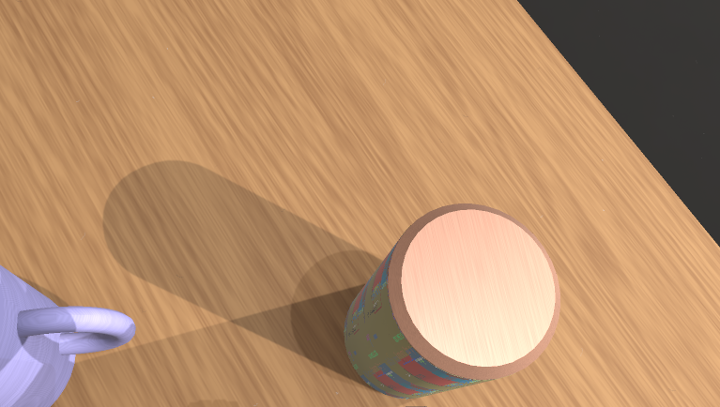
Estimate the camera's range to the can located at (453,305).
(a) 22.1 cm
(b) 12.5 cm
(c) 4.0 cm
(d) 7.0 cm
a
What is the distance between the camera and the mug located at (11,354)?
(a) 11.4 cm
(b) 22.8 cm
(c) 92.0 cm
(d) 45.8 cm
b
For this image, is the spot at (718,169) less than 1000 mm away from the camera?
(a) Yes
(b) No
a
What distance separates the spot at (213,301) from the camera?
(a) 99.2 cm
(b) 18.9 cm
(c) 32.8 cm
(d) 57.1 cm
c
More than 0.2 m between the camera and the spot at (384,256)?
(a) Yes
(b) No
a
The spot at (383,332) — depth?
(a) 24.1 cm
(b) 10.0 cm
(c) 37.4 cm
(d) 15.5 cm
a
